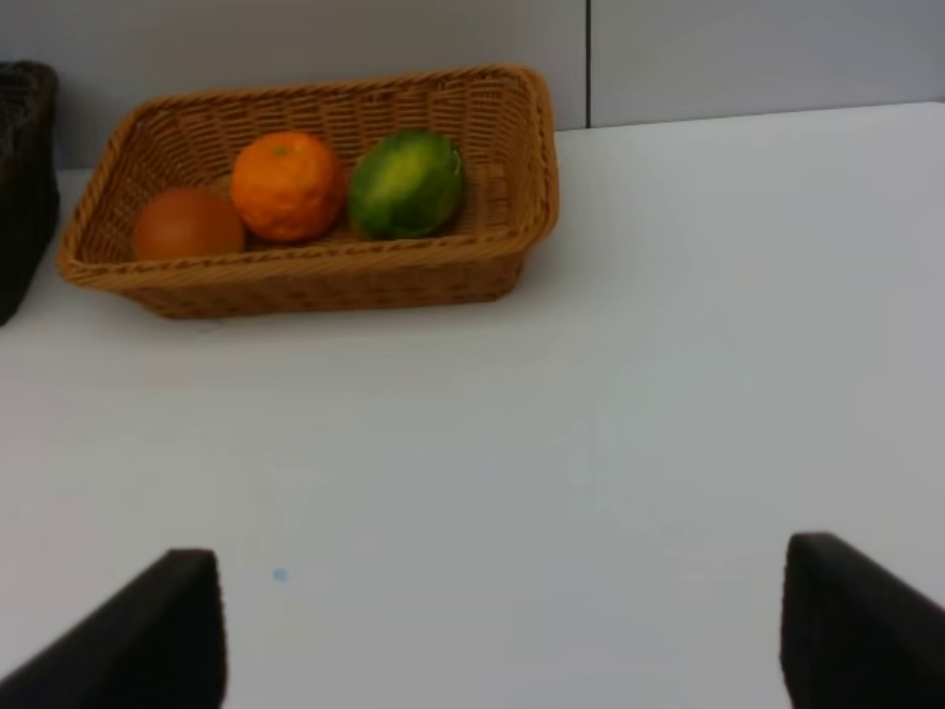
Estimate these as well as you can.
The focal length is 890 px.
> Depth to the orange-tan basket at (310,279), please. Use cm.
51.1cm
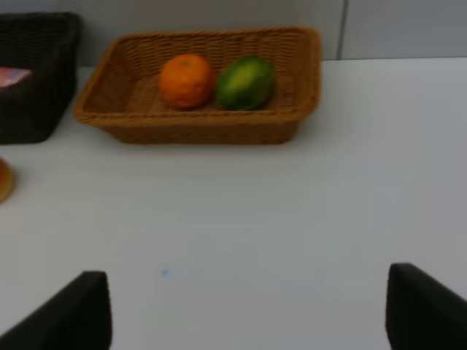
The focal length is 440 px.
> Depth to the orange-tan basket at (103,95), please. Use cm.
56.9cm
